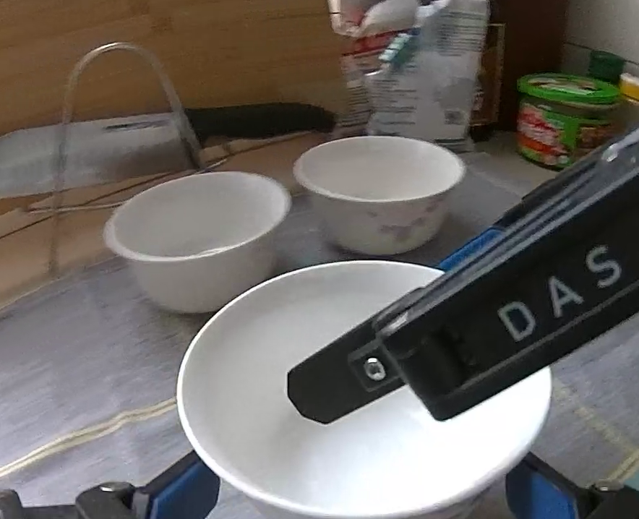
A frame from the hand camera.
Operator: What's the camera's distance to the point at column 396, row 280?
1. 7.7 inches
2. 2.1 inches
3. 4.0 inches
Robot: 1.
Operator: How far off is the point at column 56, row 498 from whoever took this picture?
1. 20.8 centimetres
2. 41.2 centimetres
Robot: 1.
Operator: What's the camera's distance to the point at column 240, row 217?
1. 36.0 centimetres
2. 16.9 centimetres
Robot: 1.
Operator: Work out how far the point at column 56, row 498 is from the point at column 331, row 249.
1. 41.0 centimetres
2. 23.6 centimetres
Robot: 2.
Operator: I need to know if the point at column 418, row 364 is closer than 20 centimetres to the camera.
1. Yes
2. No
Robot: 1.
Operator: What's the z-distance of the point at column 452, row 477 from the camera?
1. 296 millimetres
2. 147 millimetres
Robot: 2.
